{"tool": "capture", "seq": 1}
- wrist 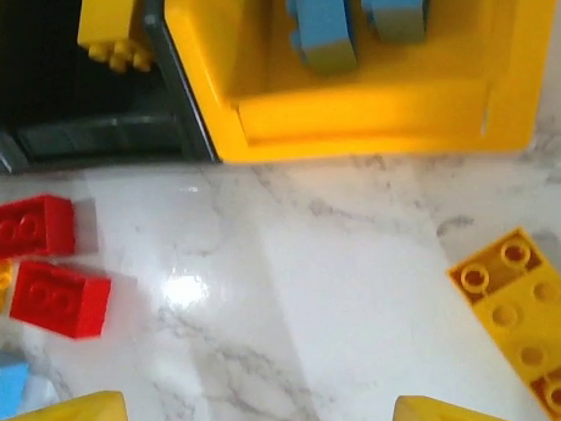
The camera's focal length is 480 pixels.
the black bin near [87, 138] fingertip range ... 178 mm
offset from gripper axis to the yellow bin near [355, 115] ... right 35 mm and up 37 mm
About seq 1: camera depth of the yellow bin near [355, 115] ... 179 mm
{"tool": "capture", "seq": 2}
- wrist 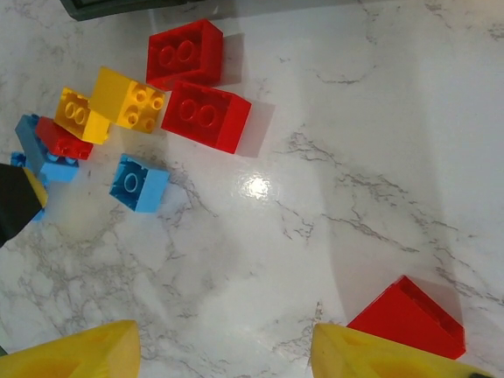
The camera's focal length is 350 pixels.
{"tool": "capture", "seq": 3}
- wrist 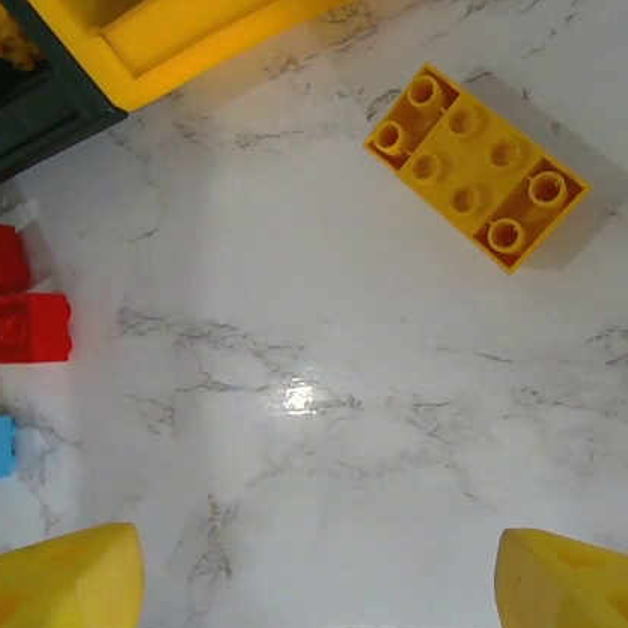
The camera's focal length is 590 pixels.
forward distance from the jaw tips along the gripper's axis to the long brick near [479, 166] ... 105 mm
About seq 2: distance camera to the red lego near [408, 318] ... 129 mm
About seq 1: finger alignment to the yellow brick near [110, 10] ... left 75 mm and up 74 mm
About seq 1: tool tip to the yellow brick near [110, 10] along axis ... 188 mm
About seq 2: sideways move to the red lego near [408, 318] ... right 69 mm
